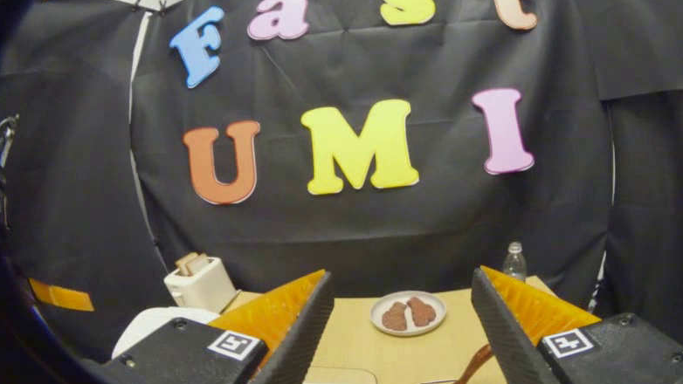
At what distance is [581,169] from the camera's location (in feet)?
2.31

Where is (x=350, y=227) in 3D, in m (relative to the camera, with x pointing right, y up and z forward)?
(0.027, -0.129, 0.896)

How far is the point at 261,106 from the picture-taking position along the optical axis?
902 mm

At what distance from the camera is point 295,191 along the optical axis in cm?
91.7

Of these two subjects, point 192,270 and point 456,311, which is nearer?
point 456,311

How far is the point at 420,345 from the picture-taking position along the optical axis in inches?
21.57

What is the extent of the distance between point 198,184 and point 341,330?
72.3 centimetres

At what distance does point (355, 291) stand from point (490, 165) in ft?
2.15

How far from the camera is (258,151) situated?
0.92m

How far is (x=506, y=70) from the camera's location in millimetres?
743

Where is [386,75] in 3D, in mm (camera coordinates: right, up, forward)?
(136, 431, 837)

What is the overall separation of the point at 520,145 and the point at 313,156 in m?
0.68

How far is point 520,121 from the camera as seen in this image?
74.4 centimetres

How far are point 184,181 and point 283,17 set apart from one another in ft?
2.57

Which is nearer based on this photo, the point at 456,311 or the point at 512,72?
the point at 456,311

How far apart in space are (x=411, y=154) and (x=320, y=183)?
0.31 m

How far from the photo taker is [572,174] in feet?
2.35

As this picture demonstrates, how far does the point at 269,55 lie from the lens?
2.888 ft

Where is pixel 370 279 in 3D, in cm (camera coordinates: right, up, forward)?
(8.7, -33.7, 90.4)

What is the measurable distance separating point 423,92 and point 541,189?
0.55 m
